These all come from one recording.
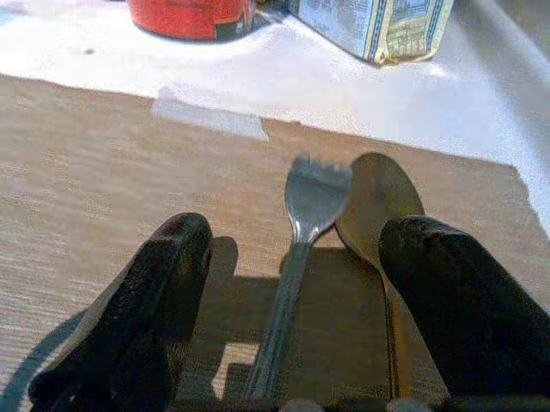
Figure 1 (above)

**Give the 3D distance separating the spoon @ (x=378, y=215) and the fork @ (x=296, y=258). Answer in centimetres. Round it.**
~4 cm

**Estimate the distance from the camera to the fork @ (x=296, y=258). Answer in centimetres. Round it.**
~13 cm

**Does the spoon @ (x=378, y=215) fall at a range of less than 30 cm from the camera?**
yep

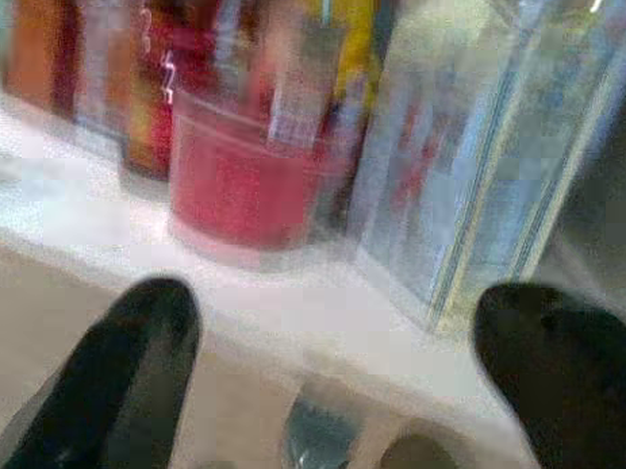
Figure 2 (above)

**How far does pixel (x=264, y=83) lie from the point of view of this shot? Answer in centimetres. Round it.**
~32 cm

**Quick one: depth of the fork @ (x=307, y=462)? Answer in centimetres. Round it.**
~18 cm

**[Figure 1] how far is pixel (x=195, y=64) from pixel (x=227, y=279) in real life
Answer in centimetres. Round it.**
~17 cm

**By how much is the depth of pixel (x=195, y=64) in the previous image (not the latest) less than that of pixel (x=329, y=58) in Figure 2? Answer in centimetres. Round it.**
8 cm

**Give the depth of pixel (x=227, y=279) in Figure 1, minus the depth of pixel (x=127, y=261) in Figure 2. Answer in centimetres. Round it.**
-16 cm

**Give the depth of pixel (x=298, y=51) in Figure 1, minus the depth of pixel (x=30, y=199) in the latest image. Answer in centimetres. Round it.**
-5 cm

